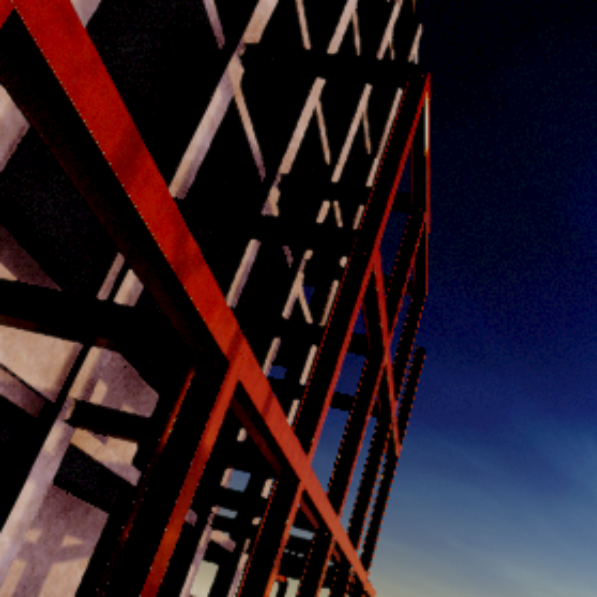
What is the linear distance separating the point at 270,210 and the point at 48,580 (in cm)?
1165

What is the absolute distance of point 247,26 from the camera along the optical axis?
14.5 metres

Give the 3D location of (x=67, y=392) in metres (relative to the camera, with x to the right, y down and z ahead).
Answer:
(-3.54, 1.50, 10.83)

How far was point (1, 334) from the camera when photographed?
30.9ft

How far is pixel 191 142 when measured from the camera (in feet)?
43.0

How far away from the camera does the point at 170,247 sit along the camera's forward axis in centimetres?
481

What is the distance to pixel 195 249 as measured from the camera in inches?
204

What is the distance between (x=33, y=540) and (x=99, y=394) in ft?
13.4

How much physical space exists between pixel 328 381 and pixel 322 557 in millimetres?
4507

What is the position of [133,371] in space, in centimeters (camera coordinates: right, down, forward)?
(-493, 228, 2107)

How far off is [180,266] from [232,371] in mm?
1623

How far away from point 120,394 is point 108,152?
17.6 metres

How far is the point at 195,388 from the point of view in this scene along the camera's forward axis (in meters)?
6.35

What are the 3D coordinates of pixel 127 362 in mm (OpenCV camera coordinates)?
(-5002, 1977, 20623)

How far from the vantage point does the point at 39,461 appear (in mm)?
10416

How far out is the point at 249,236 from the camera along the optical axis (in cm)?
1225

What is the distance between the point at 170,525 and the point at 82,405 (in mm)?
5843

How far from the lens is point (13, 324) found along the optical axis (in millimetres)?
7108
